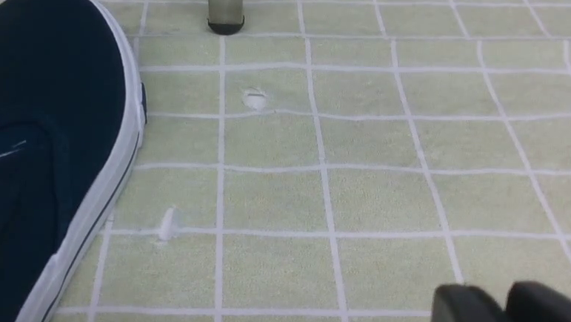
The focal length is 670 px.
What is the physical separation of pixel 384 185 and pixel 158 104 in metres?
0.11

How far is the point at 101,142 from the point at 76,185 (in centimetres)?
2.5

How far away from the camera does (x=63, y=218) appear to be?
0.23m

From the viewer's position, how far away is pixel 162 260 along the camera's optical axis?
0.25 metres

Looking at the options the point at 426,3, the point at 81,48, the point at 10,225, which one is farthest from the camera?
the point at 426,3

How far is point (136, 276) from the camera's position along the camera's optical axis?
246 mm

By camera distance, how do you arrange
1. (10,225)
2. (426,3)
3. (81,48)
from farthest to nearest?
(426,3)
(81,48)
(10,225)

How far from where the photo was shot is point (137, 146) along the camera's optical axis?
284 mm

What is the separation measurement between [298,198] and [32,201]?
0.11 metres

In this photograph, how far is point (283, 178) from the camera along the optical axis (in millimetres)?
290

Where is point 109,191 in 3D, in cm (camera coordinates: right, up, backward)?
(-6.8, -1.2, -25.6)

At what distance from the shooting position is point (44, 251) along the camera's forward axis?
0.706 ft

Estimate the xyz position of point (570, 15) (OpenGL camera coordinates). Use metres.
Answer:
(0.160, 0.082, -0.404)

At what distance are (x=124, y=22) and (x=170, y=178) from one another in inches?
5.03

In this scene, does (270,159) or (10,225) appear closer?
(10,225)

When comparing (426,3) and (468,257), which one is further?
(426,3)

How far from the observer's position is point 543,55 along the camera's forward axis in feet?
1.21

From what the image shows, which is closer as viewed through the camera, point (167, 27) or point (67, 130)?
point (67, 130)

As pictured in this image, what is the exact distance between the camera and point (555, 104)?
0.34 m

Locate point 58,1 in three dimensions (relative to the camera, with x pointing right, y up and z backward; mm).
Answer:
(-101, 72, -294)

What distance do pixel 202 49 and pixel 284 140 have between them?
0.268 feet

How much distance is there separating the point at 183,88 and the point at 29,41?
0.289 ft

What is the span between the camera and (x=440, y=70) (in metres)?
0.35
